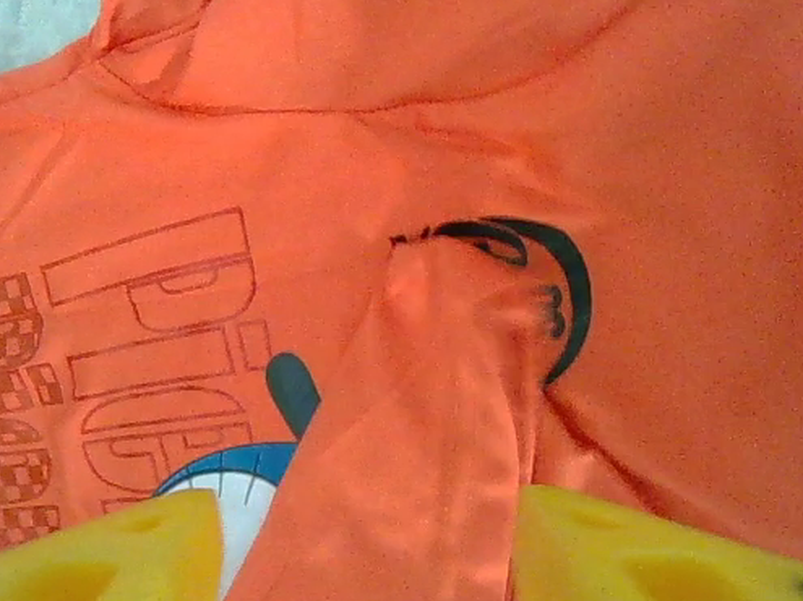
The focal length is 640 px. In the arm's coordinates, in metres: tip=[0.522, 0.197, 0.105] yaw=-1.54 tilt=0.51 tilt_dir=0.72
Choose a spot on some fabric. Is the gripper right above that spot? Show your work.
Fabric: pixel (325, 93)
Going straight down, the gripper lands at: (465, 392)
Offset right in the image ≈ -0.040 m
Offset up in the image ≈ 0.081 m
Image right, in the arm's axes = (cos(yaw), sin(yaw)) = (cos(-1.54), sin(-1.54)) = (0.031, -1.000)
Image up, in the arm's axes = (-sin(yaw), cos(yaw)) = (1.000, 0.031)
Move = offset right * image right + offset up * image up = -0.040 * (0.031, -1.000) + 0.081 * (1.000, 0.031) = (0.080, 0.043) m
New position = tip + move = (0.522, 0.197) + (0.080, 0.043) = (0.602, 0.240) m
Distance to move = sqrt(0.080^2 + 0.043^2) = 0.091 m
Lined up (within 0.02 m)? 0.091 >= 0.02, so no
